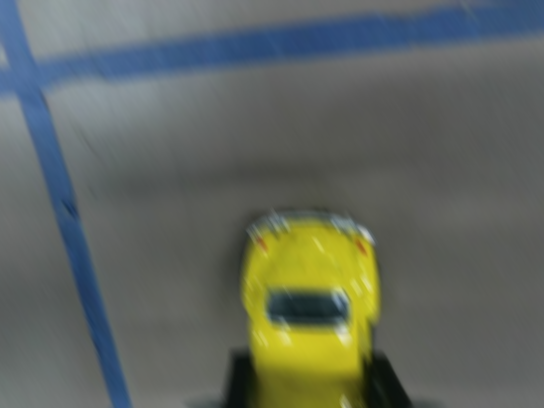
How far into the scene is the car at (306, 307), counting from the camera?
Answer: It's about 133 millimetres away.
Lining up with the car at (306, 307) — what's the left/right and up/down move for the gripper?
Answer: Jog 2 millimetres left and 35 millimetres up.
